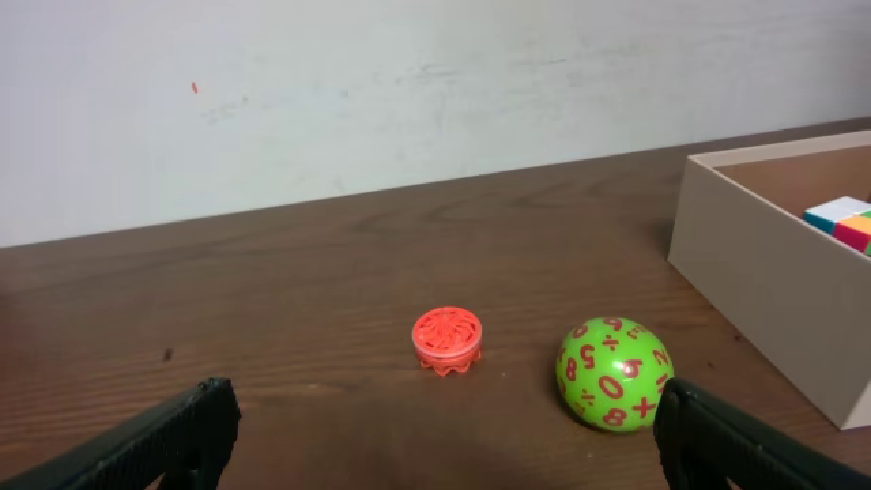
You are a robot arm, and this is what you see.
Moving sideways at a steady speed, the ball would exit the picture quickest by heading which way, right or left?
A. left
B. right
Answer: B
If the multicoloured cube at (839, 217) is the target, which direction of camera turn would correct the aim, right or left?
A. left
B. right
Answer: B
From the camera's own point of view, is the ball toward its left or right?
A. left
B. right
Answer: B
If the multicoloured cube at (839, 217) were pushed directly away from the orange disc, would it move to the right or left in the image?
A. right
B. left
Answer: A
